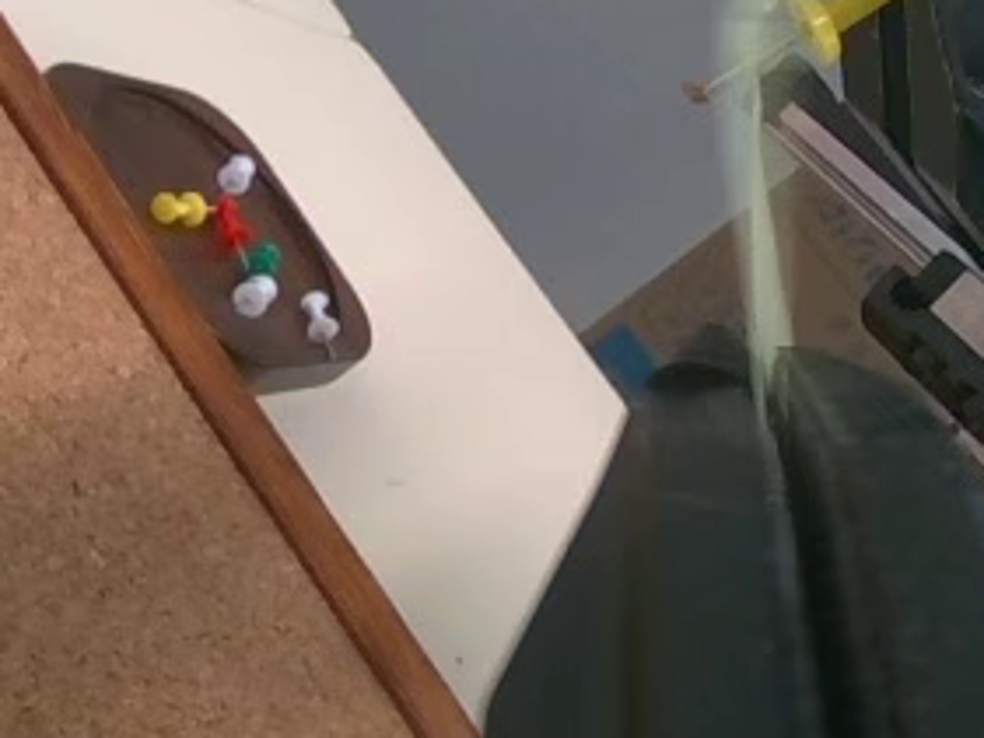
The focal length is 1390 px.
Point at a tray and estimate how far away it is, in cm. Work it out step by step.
Location: (96, 92)
Endpoints: (124, 73), (328, 379)
Size in the image = √((328 - 124)² + (379 - 73)²) = 368 px
Physical size ≈ 9.3 cm
Distance = focal length × physical size / size in the image = 1390 × 9.3 / 368 = 35.1 cm
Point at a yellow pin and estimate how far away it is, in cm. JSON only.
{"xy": [845, 5], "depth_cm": 12.6}
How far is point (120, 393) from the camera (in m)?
0.25
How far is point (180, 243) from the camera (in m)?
0.31
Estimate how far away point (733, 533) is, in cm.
7.0
